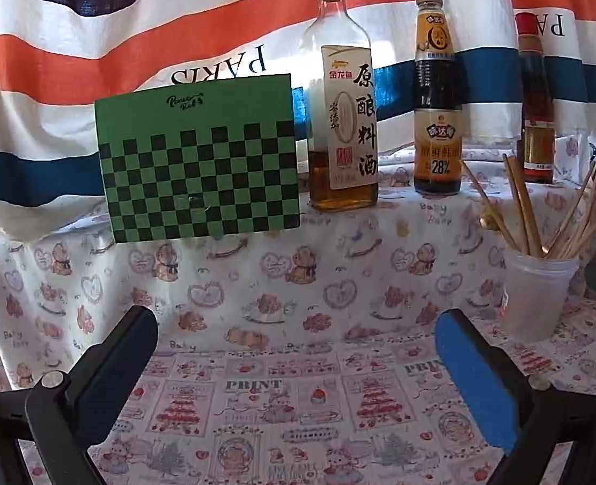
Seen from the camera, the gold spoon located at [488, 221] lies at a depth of 31 centimetres.
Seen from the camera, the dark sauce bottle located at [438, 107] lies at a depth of 32 centimetres.
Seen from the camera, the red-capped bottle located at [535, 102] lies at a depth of 34 centimetres.
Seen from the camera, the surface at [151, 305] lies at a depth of 31 centimetres.
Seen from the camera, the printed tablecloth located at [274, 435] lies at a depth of 24 centimetres.
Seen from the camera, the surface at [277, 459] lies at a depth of 21 centimetres.
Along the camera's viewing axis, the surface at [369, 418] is 25 centimetres out.
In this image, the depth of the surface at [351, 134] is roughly 30 centimetres.
